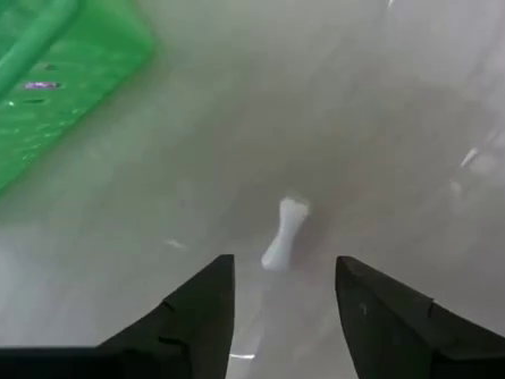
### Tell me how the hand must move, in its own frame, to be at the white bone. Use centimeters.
0.1 cm to the left, 0.5 cm up and 1.8 cm forward

